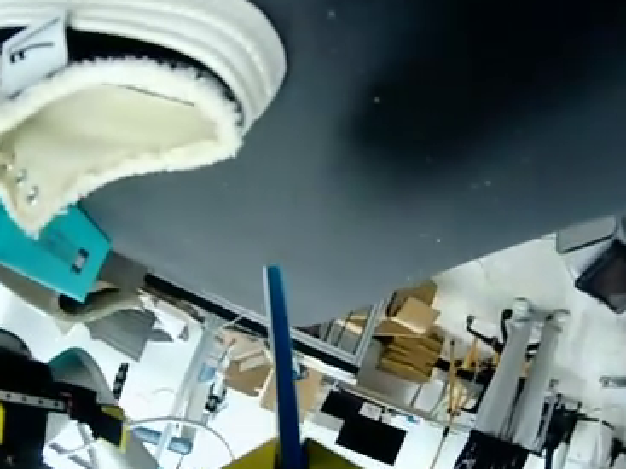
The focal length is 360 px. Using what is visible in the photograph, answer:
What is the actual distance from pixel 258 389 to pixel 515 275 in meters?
1.506

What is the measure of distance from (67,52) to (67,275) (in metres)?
0.589

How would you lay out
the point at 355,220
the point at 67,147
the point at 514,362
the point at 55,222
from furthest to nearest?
the point at 514,362, the point at 55,222, the point at 355,220, the point at 67,147

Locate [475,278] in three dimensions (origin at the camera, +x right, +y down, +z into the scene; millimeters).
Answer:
(907, 215, 1846)

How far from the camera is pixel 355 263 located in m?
0.314

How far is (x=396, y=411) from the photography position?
2950 millimetres

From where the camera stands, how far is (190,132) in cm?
14.8

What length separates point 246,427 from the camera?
291.9 centimetres

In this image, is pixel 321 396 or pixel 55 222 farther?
pixel 321 396

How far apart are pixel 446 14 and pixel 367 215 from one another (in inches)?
5.99

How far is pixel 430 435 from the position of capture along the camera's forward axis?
301.9 cm

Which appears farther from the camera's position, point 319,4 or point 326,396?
point 326,396

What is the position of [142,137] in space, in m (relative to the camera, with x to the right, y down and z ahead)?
(-0.082, -0.051, 0.159)

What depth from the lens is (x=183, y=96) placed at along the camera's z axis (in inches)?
4.49

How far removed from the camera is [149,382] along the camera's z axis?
2.866 metres

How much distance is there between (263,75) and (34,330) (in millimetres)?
4083

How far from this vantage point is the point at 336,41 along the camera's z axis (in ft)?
0.413
